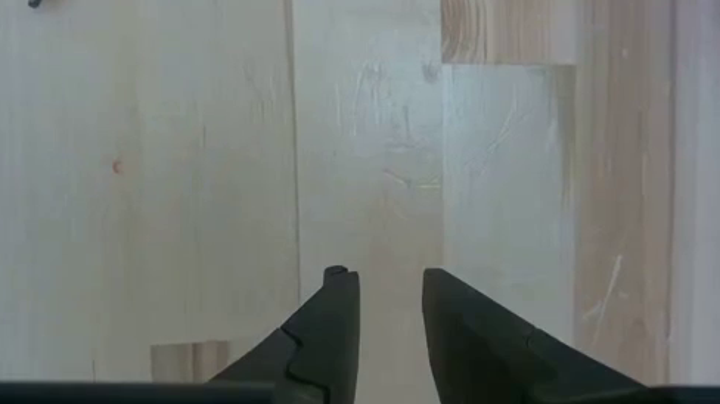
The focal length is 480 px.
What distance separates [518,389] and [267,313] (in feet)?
0.302

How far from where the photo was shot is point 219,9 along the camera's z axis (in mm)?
132

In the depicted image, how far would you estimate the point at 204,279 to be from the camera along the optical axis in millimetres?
136

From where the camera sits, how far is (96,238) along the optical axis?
0.131m

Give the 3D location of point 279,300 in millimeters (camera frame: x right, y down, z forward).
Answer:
(-24, 29, 140)

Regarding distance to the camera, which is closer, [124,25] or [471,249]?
[124,25]

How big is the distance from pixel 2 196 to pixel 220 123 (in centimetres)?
6.2

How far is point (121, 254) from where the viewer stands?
13.2 cm

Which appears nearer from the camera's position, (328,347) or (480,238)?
(328,347)

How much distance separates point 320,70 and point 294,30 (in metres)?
0.013

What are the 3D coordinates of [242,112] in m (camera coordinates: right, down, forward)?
(-0.033, -0.025, 0.135)

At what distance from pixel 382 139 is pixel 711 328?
0.130 meters

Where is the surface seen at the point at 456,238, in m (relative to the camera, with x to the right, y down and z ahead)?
(0.029, 0.011, 0.147)

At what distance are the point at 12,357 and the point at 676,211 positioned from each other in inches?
8.12

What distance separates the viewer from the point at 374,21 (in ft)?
0.457

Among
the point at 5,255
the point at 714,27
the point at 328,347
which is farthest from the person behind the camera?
the point at 714,27

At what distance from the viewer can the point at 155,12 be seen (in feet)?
0.424

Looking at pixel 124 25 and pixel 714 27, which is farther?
pixel 714 27

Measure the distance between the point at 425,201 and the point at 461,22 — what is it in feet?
0.178

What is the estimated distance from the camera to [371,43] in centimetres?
14.0

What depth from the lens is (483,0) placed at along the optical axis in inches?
5.68

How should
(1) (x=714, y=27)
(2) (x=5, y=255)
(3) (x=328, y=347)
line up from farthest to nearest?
(1) (x=714, y=27) > (2) (x=5, y=255) > (3) (x=328, y=347)

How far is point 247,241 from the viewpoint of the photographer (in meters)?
0.137
